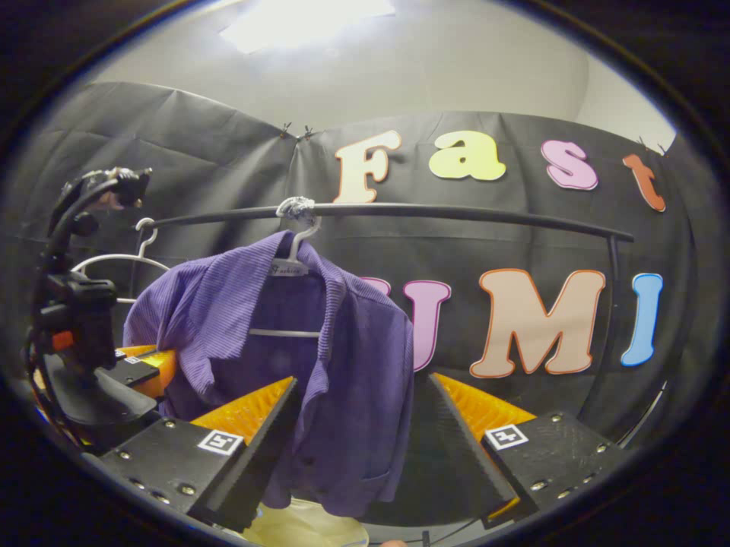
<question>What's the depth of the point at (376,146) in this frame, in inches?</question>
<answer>Somewhere near 30.7 in.</answer>
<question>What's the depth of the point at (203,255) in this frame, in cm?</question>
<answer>It's about 59.8 cm away.</answer>
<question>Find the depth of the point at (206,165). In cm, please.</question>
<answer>Roughly 62.1 cm.</answer>
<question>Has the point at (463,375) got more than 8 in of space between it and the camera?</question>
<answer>Yes.</answer>
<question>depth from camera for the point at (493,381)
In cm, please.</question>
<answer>Close to 49.1 cm.</answer>
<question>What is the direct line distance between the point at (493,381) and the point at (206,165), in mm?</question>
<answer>approx 1135 mm</answer>
